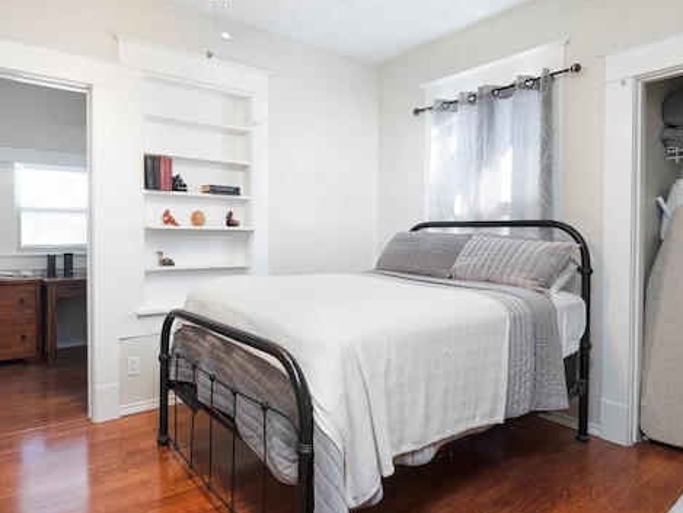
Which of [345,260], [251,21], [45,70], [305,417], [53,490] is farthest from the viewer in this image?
[345,260]

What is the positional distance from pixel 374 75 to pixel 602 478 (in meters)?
3.44

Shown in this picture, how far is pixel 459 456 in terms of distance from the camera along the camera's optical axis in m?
2.57

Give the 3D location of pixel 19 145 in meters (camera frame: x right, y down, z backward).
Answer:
(-3.00, -1.04, -4.26)

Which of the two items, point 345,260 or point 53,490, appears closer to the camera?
point 53,490

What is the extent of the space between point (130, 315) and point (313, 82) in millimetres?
2299

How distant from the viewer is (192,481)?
2.20 m

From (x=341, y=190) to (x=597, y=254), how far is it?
201 cm

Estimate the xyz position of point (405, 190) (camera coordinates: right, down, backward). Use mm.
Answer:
(537, -564, -4079)

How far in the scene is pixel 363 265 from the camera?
170 inches

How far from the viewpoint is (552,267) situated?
2587 millimetres

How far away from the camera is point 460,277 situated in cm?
290

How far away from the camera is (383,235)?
430cm

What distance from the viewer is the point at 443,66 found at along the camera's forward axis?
12.3 ft

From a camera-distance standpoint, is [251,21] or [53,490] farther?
[251,21]

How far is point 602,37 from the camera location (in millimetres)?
2844

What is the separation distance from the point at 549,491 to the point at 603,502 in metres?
0.21

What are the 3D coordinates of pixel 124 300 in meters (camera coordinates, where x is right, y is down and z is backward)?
(-1.39, 0.28, -2.97)

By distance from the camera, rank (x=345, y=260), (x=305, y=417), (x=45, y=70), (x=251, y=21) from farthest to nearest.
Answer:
(x=345, y=260)
(x=251, y=21)
(x=45, y=70)
(x=305, y=417)

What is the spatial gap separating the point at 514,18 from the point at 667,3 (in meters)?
0.92

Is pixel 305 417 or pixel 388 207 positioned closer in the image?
pixel 305 417

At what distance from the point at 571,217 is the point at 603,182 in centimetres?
28

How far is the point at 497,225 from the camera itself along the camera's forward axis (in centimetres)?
323
